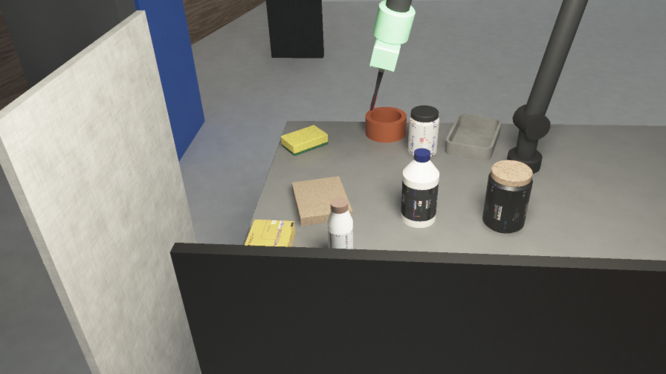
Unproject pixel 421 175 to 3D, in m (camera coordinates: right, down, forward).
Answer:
(0.159, -0.021, 0.988)

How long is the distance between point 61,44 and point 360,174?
1.412m

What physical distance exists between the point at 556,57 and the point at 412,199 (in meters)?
0.398

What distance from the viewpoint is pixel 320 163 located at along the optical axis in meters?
1.255

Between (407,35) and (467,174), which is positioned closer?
(407,35)

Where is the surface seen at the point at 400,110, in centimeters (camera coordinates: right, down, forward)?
(16.8, -19.0, 135.9)

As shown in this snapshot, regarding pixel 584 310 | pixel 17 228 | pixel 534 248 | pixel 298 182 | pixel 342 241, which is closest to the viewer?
pixel 584 310

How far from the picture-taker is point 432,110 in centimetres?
122.0

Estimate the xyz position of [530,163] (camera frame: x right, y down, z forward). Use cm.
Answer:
(42.1, -5.0, 116.5)

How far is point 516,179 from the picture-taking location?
0.956 metres

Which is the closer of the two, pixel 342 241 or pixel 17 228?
pixel 342 241

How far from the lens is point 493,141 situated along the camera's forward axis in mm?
1249

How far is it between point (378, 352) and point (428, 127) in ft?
1.919

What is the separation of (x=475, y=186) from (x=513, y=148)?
0.143 metres

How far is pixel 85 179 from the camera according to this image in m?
1.082

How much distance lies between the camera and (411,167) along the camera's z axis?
3.279 ft

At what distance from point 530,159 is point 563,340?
0.528 metres

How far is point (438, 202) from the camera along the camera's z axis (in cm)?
111.0

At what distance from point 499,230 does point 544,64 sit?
1.134 ft

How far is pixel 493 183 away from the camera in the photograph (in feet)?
3.216

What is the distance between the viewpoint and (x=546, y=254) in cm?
96.8

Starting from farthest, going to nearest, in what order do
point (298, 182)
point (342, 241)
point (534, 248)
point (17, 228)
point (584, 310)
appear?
1. point (17, 228)
2. point (298, 182)
3. point (534, 248)
4. point (342, 241)
5. point (584, 310)
